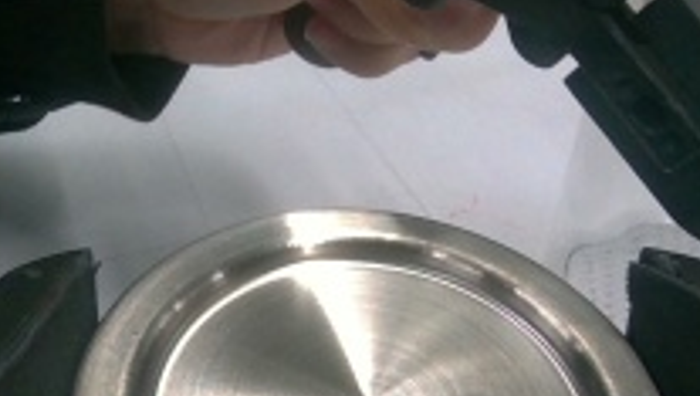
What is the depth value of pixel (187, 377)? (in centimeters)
Somewhere near 8.0 centimeters.
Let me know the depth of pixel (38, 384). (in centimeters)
About 7.2 centimeters from the camera.
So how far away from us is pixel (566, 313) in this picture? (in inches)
Roughly 3.6 inches.
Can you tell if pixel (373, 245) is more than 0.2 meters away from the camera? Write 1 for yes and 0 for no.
0
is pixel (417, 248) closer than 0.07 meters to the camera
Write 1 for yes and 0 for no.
0
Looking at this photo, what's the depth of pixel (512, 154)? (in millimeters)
Roughly 374 millimeters.
